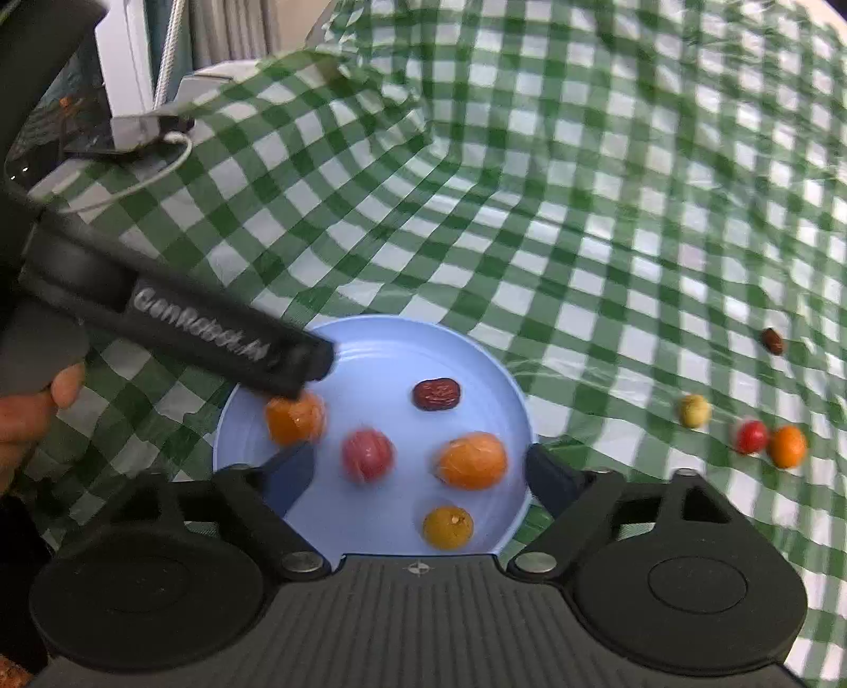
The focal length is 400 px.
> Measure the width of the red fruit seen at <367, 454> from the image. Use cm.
I'd say 3.2 cm.
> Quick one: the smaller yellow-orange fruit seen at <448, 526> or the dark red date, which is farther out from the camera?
The dark red date is the farther one.
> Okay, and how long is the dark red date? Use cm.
Probably 3.3 cm.
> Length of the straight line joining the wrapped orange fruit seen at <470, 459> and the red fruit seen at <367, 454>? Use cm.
It's about 5.9 cm.
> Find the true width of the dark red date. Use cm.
Around 2.1 cm, I'd say.
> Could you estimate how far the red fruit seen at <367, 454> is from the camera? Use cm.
The depth is 22.1 cm.
